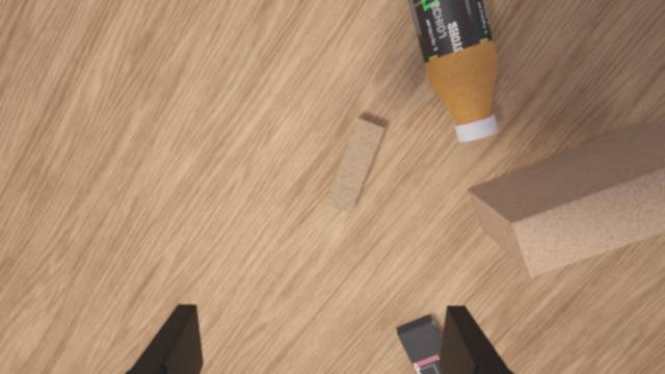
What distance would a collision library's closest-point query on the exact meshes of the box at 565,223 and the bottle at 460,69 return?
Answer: 43 mm
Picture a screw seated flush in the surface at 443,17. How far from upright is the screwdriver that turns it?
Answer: 23°
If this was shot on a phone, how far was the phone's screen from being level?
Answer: 12°
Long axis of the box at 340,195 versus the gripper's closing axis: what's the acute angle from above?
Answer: 70°
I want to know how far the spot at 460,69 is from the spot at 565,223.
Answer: 123 mm
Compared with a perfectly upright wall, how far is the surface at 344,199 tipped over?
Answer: 90°
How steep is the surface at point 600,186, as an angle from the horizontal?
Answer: 88°
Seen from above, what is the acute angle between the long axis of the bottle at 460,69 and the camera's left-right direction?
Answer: 73°
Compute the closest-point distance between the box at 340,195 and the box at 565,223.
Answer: 87 mm
